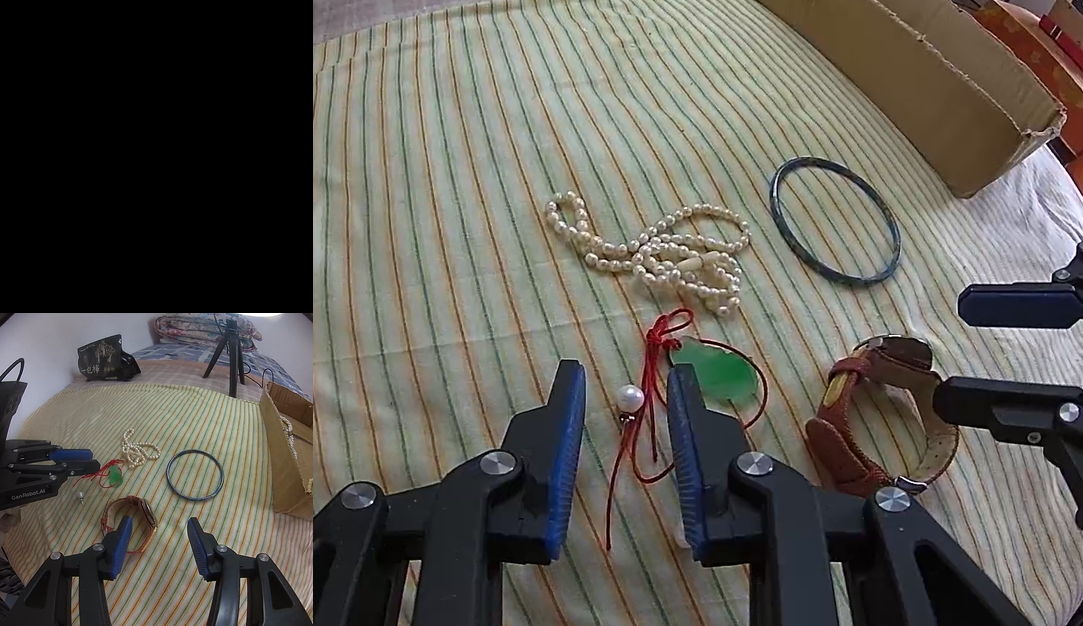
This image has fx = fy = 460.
| point (385, 16) distance from lens (m) | 0.187 |
| the cardboard box at (903, 36) distance from lens (m) | 0.213 |
| the brown-strapped watch at (842, 437) distance from lens (m) | 0.137 |
| point (337, 61) distance from lens (m) | 0.159 |
| point (711, 455) distance from lens (m) | 0.088 |
| point (604, 157) distance from lens (m) | 0.176 |
| camera-to-point (869, 169) distance (m) | 0.227 |
